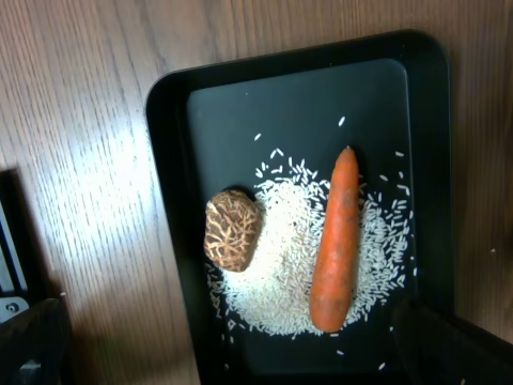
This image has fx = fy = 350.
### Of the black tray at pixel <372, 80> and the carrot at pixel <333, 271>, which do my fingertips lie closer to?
carrot

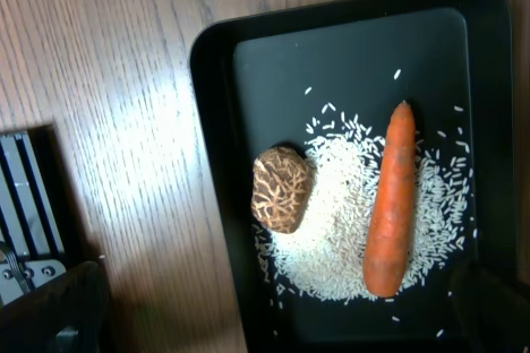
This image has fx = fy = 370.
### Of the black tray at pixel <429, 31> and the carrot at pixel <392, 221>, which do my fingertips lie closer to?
carrot

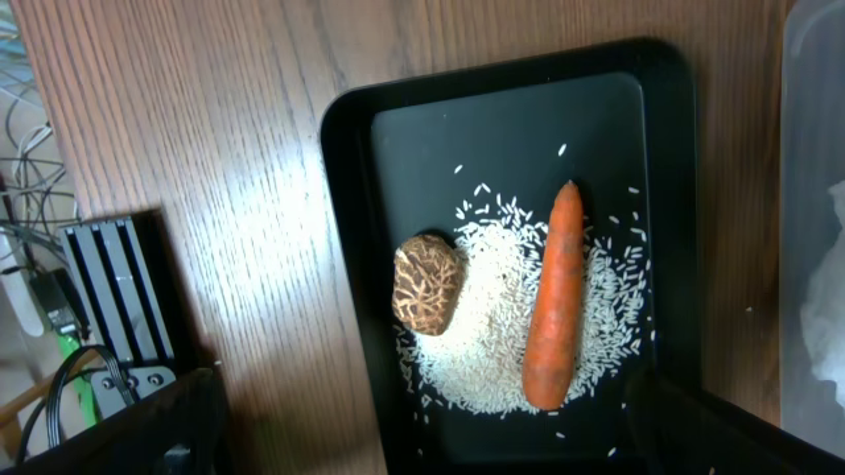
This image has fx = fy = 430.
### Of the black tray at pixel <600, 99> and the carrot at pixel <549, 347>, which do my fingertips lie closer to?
carrot

